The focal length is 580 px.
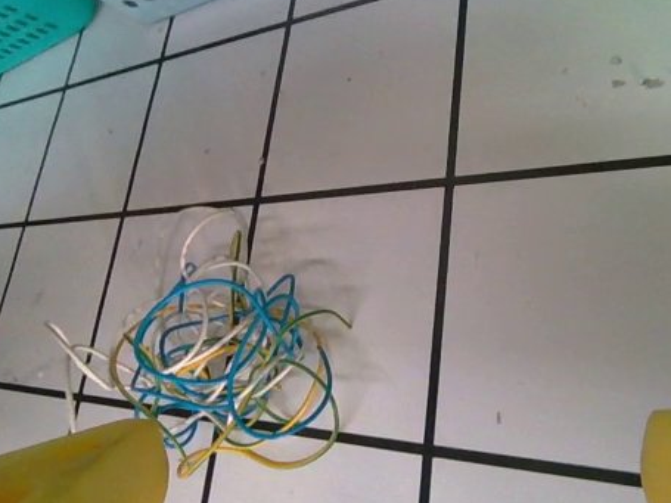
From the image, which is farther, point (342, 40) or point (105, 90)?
point (105, 90)

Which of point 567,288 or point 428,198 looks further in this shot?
point 428,198

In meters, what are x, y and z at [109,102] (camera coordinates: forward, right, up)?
(0.381, -0.143, 0.095)

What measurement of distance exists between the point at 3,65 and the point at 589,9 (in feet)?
1.428

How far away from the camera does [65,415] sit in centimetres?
31.8

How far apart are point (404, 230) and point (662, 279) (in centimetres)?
9.6

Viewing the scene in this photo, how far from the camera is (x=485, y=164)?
8.63 inches

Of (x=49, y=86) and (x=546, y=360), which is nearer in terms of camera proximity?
(x=546, y=360)

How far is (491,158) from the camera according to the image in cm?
21.8

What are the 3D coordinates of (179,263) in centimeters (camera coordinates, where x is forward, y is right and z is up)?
(30.2, -7.8, -0.6)

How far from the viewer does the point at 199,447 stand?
0.261 metres

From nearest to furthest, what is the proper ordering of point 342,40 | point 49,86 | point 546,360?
point 546,360 < point 342,40 < point 49,86

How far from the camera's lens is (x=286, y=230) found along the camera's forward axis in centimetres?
26.7

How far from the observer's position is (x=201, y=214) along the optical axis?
30.2cm

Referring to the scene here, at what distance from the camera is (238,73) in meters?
0.318

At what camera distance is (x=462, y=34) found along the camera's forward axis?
242mm

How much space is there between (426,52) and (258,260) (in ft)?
0.393

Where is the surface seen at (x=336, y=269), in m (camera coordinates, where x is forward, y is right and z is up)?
(0.245, 0.001, -0.007)

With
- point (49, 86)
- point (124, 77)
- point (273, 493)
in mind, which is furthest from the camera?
point (49, 86)

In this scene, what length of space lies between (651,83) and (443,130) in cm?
7.9

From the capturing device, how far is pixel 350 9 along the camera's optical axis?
283 millimetres

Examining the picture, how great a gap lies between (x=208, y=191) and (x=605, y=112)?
0.193 m

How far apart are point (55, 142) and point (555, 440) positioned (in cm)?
36.6
